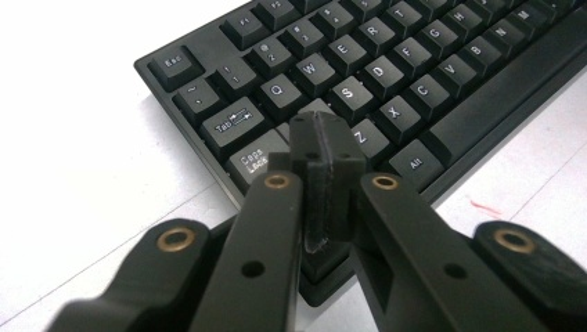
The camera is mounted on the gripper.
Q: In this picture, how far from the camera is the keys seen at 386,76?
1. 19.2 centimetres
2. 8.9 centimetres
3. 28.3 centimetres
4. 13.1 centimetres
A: 4
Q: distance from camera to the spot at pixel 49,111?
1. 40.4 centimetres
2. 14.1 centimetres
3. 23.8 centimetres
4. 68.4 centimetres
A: 2
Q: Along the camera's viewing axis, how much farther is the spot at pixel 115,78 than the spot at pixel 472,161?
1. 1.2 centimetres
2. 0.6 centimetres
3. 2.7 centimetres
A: 3
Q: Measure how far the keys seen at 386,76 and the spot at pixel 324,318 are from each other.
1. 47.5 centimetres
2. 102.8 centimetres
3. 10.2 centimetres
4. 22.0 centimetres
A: 3
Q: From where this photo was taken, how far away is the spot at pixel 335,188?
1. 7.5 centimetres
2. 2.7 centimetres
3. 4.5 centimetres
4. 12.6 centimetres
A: 1
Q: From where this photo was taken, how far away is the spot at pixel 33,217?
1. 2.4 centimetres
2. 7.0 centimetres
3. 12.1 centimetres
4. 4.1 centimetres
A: 3
